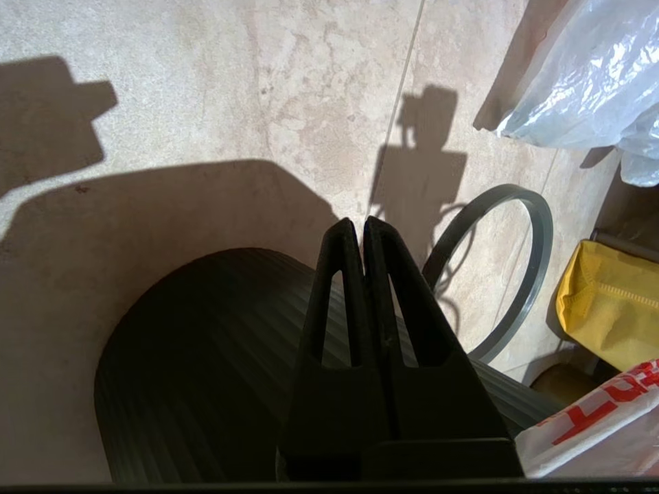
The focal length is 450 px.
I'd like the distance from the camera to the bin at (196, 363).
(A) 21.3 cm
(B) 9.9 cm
A
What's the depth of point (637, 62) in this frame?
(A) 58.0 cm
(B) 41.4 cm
B
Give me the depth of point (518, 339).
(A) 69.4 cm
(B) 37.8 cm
A
